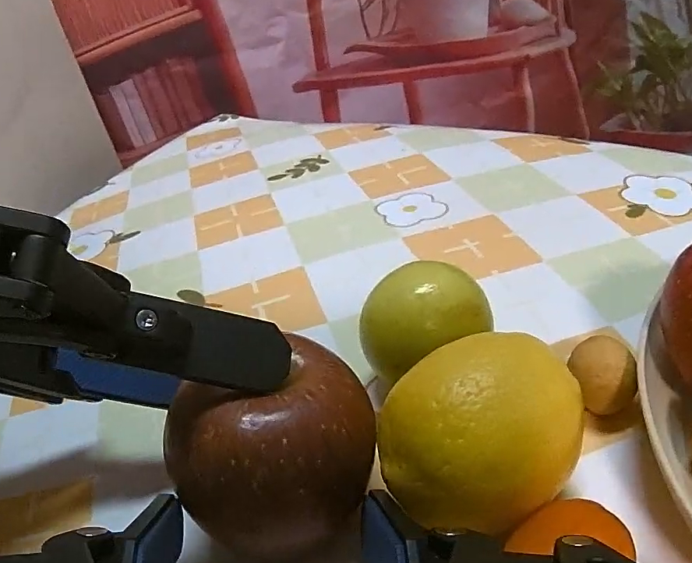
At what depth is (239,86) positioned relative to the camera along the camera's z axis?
0.779 metres

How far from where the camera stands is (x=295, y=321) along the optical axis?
0.872 ft

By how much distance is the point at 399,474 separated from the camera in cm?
14.0

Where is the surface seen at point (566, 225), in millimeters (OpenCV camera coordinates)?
(117, -32, 293)

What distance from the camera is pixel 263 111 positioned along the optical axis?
807 mm

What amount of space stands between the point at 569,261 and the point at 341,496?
186mm

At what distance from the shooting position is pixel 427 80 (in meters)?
0.832

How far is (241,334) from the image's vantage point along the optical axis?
130 millimetres

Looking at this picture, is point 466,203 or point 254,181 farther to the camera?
point 254,181

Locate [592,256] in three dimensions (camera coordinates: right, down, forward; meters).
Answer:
(0.120, -0.015, 0.265)

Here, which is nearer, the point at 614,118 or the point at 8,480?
the point at 8,480

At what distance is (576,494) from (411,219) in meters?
0.193

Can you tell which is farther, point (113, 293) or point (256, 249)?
point (256, 249)

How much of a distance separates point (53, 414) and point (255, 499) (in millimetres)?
171

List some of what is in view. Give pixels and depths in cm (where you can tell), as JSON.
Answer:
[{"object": "lemon", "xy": [478, 427], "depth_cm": 13.5}, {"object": "small orange", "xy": [572, 528]}]

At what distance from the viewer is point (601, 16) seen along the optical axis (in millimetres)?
819

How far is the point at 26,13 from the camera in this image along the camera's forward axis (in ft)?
2.977

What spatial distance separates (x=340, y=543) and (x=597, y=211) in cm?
22.8
